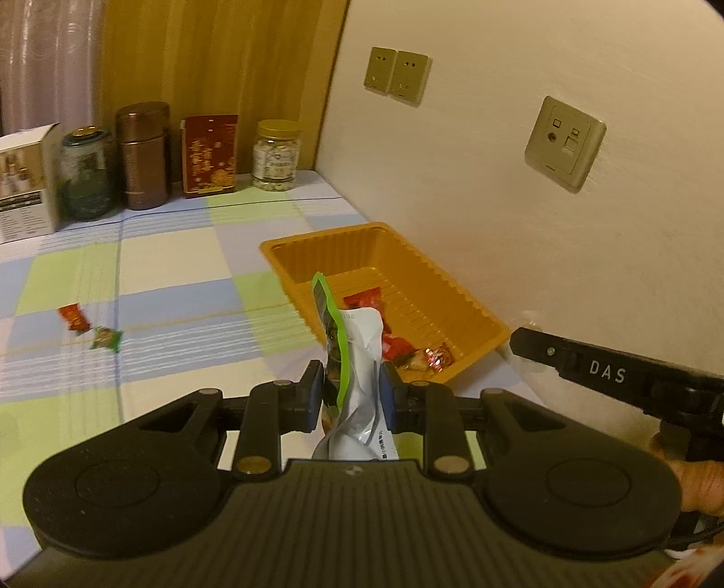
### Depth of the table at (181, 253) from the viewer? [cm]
48.2 cm.

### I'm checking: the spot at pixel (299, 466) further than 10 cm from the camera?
No.

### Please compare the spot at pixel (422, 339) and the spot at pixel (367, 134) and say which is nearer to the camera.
The spot at pixel (422, 339).

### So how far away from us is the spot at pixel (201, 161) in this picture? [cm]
57.2 cm.

